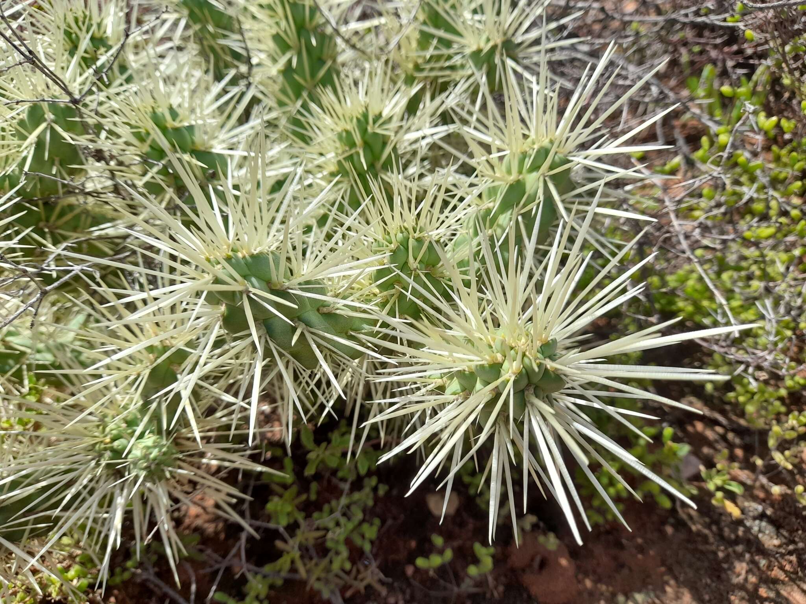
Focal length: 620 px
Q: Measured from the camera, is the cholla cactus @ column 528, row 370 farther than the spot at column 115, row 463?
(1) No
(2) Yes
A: (1) No
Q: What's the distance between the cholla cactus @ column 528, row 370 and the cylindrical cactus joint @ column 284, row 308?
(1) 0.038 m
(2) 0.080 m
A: (2) 0.080 m
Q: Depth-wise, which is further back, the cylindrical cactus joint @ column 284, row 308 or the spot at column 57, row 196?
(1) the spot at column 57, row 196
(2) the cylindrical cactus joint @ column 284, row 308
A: (1) the spot at column 57, row 196
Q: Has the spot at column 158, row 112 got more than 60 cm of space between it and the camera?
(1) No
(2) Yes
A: (1) No
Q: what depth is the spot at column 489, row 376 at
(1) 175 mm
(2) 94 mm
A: (1) 175 mm
